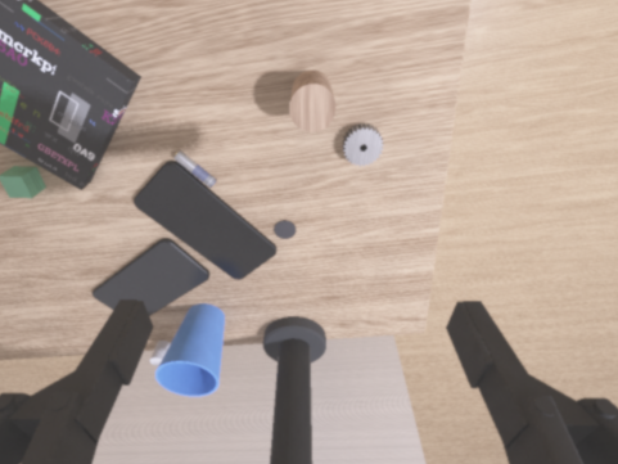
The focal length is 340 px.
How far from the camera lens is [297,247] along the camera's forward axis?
39.2 cm

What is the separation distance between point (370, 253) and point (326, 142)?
144mm

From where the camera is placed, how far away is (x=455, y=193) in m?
1.343

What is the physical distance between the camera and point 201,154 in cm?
32.7

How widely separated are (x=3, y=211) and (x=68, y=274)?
100 mm

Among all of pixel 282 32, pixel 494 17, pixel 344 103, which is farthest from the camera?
pixel 494 17

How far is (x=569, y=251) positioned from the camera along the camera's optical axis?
150.9cm

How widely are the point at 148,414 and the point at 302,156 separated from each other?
0.717 m

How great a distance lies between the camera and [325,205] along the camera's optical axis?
14.18 inches

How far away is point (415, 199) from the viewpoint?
358mm

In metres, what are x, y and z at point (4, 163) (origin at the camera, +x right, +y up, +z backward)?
(-0.307, 0.068, -0.328)

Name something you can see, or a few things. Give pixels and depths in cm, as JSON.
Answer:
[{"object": "cylinder", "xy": [312, 102], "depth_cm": 25.2}, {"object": "coin", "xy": [284, 229], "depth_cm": 37.5}, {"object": "gear", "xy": [362, 151], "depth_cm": 31.3}, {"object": "cup", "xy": [194, 350], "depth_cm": 37.6}, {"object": "battery", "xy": [194, 169], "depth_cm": 32.4}, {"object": "cube", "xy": [22, 181], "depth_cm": 31.4}]

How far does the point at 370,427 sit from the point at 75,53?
0.724m

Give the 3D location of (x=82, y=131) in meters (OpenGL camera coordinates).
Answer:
(-0.199, 0.088, -0.291)

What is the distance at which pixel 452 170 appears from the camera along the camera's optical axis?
1288 millimetres

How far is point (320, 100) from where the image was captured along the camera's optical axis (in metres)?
0.252

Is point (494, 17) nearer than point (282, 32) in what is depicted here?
No
